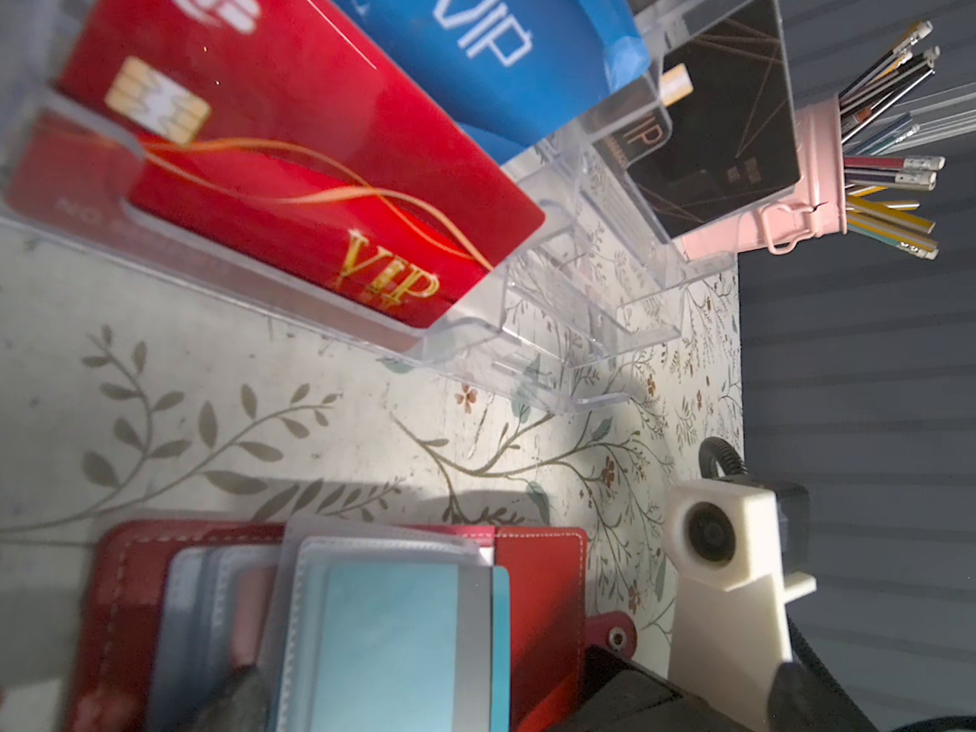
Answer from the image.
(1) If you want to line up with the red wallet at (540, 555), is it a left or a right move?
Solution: right
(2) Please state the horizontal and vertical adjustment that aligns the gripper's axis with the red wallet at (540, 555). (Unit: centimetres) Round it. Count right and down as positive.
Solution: 1, 4
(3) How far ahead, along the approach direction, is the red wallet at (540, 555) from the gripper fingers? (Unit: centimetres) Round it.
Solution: 8
